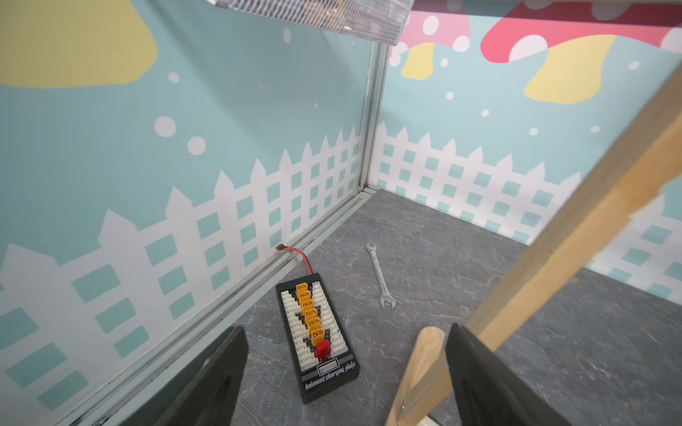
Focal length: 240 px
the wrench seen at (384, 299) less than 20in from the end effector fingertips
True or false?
true

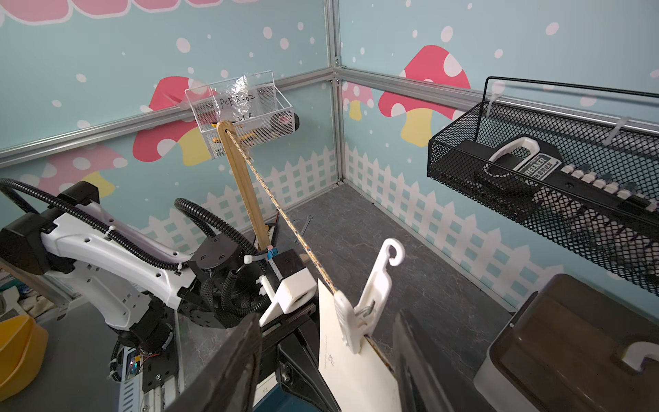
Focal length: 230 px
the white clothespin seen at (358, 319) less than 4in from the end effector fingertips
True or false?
true

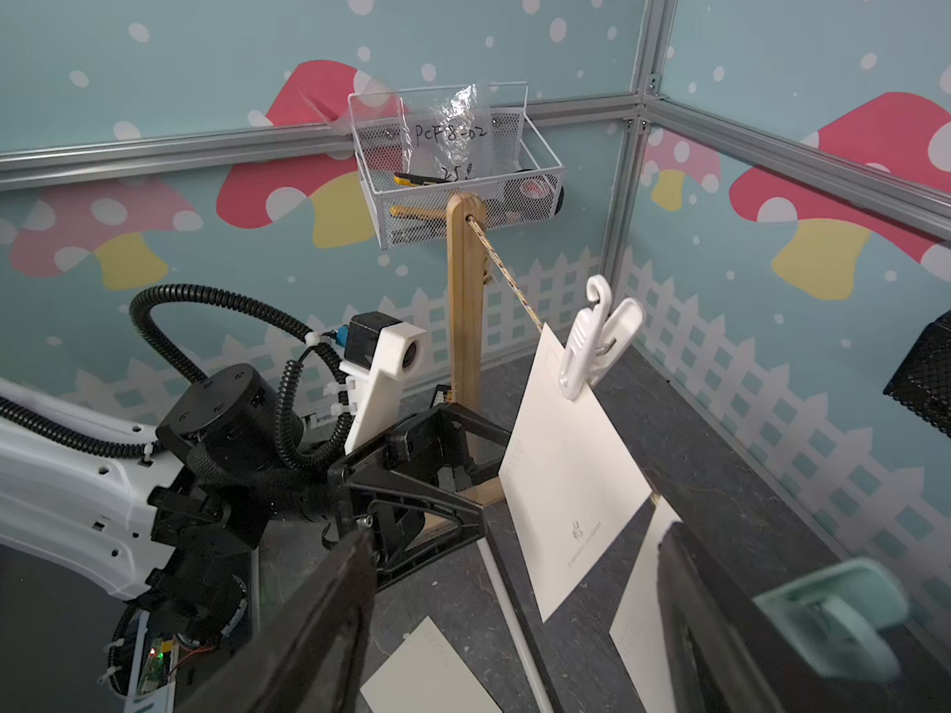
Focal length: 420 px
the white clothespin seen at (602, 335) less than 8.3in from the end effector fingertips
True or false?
true

